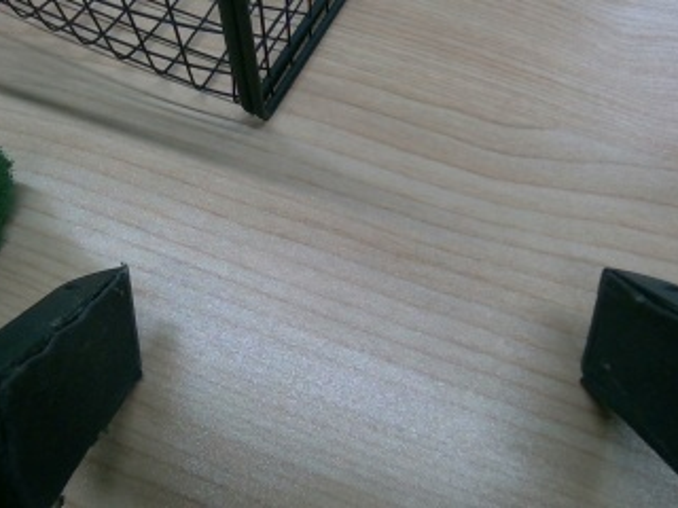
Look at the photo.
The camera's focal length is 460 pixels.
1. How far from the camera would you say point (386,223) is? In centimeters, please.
About 11.2 cm from the camera.
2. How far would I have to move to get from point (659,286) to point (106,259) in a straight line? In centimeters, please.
Roughly 11.0 cm in a straight line.
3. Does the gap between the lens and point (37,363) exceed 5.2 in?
no
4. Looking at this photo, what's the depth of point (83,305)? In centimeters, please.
It's 6.8 cm away.
